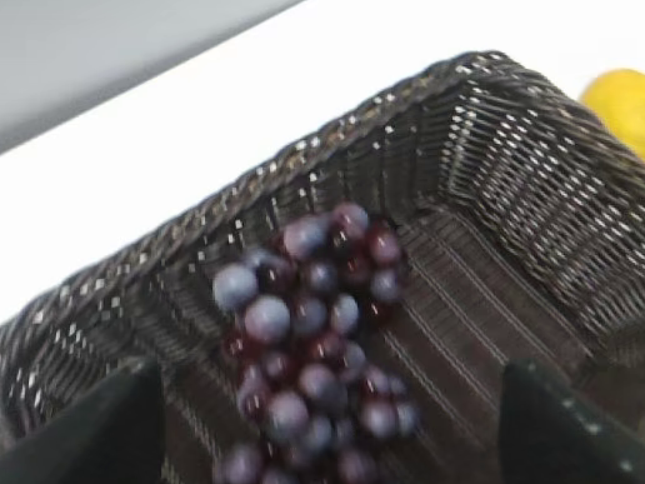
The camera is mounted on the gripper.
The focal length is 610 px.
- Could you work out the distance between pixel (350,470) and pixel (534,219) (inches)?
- 6.1in.
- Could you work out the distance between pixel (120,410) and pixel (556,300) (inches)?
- 11.4in.
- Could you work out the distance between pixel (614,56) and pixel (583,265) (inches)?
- 8.0in.
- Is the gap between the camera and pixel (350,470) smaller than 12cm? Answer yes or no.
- No.
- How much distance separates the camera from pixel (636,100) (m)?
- 0.331m.
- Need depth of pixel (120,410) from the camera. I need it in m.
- 0.098m.
